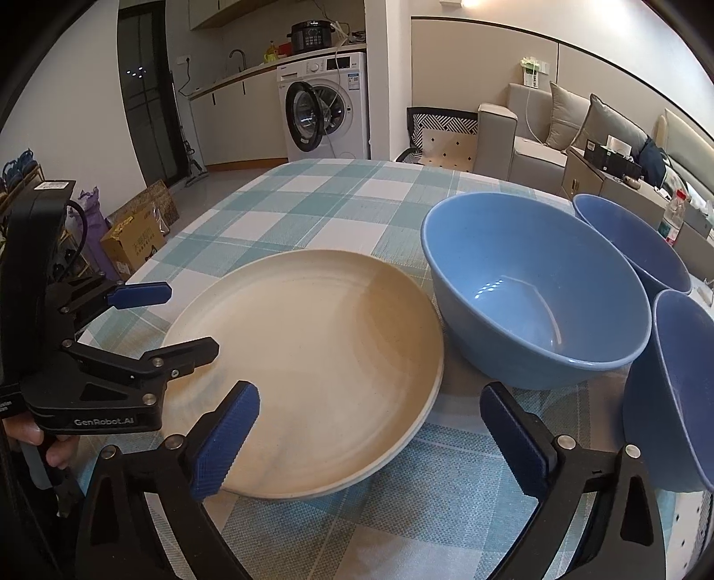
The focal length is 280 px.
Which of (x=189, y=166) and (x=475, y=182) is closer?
(x=475, y=182)

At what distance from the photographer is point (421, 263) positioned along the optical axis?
0.27 meters

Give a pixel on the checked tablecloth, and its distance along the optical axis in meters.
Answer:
(313,201), 0.385 meters

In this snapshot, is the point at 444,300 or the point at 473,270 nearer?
the point at 444,300

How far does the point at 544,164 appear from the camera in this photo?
0.96 metres

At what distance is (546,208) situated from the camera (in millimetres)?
187

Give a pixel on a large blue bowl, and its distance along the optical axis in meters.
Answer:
(536, 290), 0.208 meters

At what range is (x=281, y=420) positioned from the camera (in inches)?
5.94

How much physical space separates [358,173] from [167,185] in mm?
2490

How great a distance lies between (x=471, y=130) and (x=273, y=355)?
2.08 m

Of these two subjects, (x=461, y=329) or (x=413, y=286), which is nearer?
(x=461, y=329)

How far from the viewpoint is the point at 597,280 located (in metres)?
0.16

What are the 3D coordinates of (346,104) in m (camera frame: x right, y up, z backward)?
(-0.142, 1.214, -1.291)

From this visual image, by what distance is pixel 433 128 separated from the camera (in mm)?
1683

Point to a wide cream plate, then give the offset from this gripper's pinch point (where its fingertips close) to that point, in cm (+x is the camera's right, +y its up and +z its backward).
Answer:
(313,353), offset (-4.1, 0.5, -5.7)

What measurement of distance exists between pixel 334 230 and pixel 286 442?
24.8 cm

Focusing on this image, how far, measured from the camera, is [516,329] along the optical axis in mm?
196

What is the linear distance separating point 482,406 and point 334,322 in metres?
0.13

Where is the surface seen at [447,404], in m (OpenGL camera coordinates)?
(0.052, -0.064, -0.171)

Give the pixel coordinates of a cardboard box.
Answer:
[134,241]

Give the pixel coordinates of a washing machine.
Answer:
(326,107)

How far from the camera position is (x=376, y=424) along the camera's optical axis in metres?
0.14
